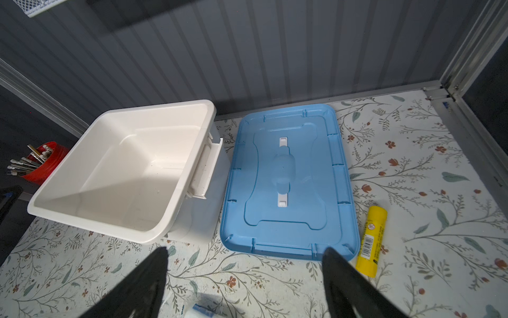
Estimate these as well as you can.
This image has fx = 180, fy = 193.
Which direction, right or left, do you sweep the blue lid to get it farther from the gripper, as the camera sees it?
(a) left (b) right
b
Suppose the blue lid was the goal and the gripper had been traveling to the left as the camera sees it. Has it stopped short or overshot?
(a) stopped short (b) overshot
b
